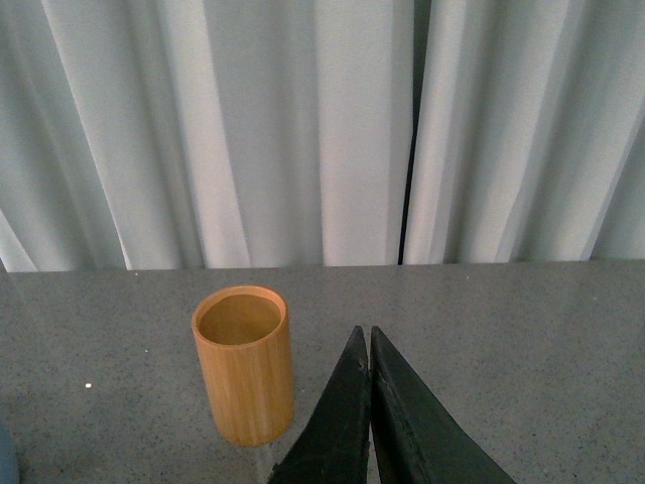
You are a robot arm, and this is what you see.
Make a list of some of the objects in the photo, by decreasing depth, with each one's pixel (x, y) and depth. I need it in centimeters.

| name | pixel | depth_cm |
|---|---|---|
| white curtain | [135, 134] | 53.1 |
| orange cup | [242, 335] | 39.3 |

